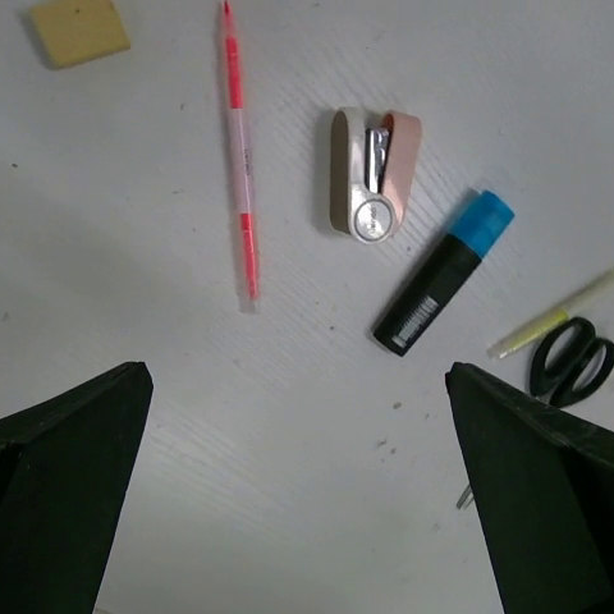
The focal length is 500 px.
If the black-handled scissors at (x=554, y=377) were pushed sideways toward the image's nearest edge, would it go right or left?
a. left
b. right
b
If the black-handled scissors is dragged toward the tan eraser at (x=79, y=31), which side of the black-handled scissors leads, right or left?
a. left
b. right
a
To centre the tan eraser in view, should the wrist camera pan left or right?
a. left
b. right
a
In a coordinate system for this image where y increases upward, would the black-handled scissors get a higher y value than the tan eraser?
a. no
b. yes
a
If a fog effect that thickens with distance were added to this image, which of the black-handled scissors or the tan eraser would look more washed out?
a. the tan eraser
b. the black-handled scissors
b
